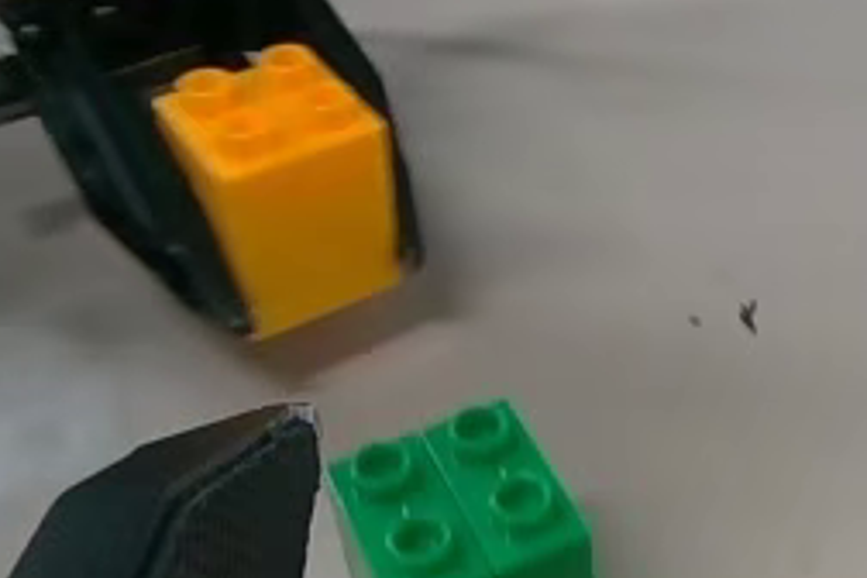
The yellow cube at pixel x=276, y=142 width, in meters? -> Just about 0.033 m.
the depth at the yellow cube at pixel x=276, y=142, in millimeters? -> That's 232 mm.
